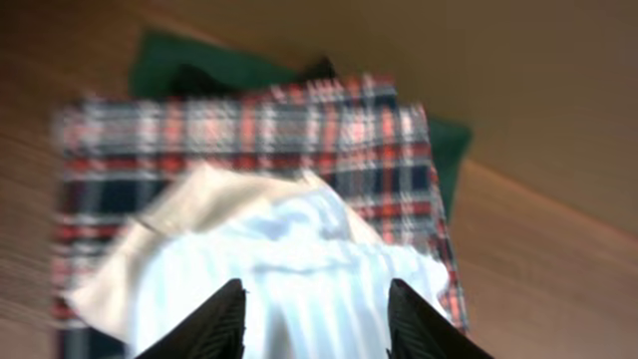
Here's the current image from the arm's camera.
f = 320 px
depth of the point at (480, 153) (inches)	12.6
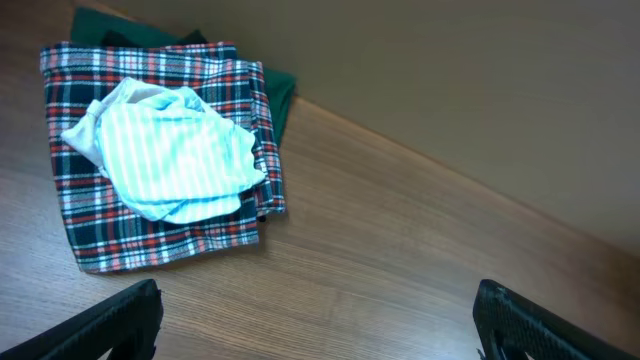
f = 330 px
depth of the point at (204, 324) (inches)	15.0
